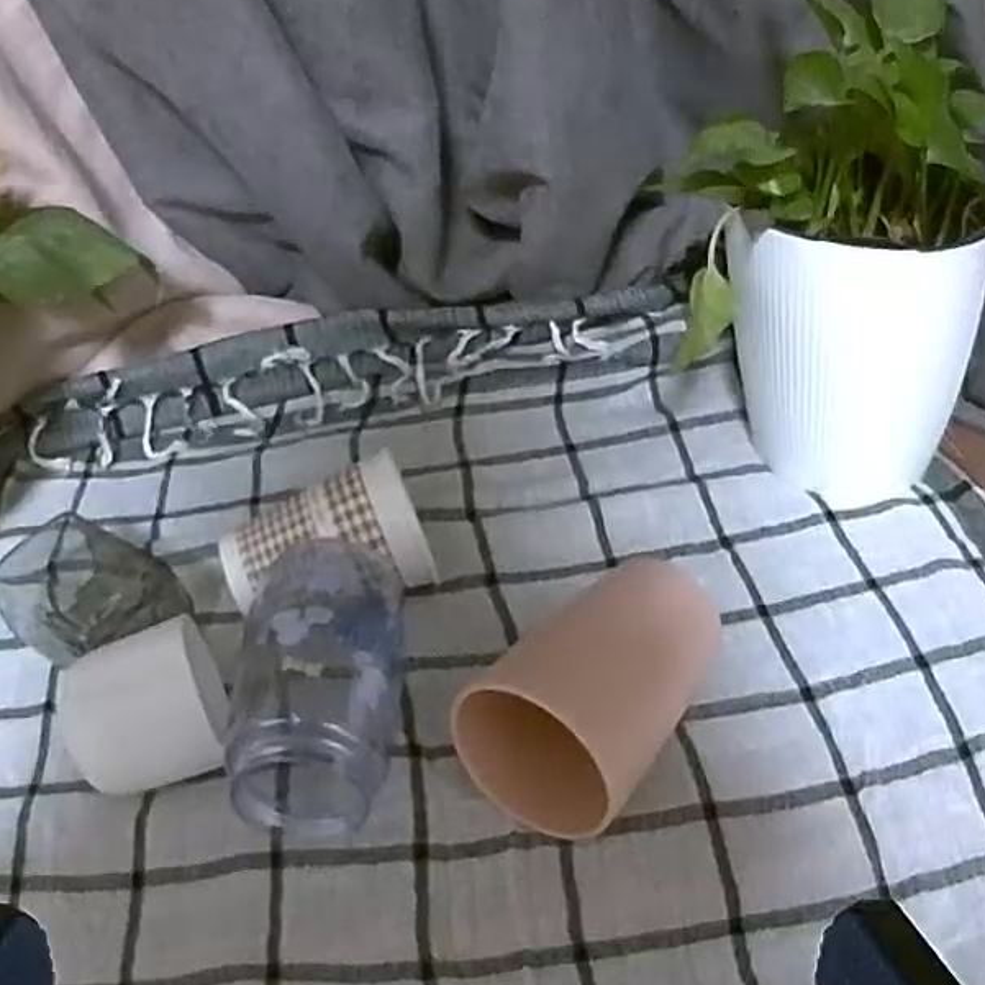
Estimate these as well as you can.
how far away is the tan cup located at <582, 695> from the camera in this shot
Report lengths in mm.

353

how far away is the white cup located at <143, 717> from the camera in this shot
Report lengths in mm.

401

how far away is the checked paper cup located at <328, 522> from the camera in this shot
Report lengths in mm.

463

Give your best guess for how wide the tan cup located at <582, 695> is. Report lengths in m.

0.067

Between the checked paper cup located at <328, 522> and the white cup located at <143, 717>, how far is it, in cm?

12.7

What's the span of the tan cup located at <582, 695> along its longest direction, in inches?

4.8

